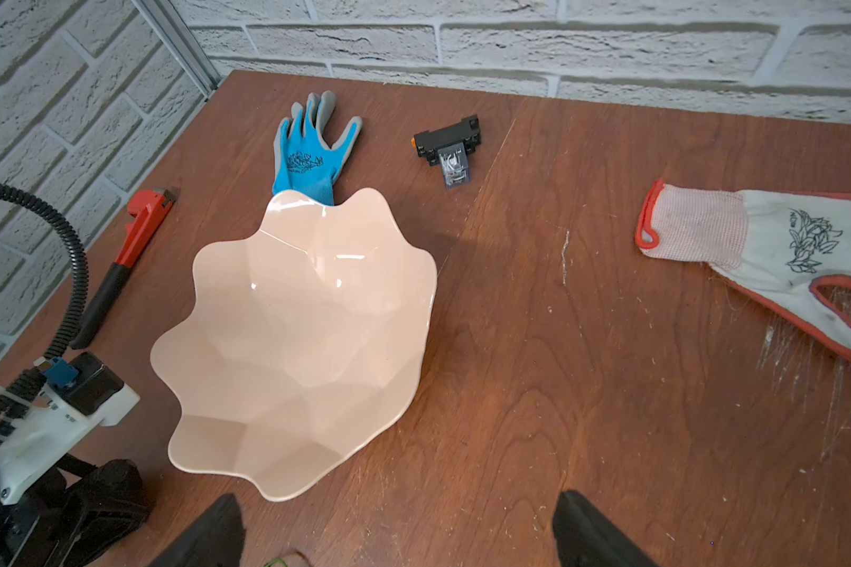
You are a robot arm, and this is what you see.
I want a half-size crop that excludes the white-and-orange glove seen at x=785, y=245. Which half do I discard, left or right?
right
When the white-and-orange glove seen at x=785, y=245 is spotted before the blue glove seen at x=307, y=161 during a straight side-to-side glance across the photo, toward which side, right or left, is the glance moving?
left
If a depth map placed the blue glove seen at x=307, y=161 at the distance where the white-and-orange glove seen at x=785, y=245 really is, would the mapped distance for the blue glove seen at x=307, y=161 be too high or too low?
too low
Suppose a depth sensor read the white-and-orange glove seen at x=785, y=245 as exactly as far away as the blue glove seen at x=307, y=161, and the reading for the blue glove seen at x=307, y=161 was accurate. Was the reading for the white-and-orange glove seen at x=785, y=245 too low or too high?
too high
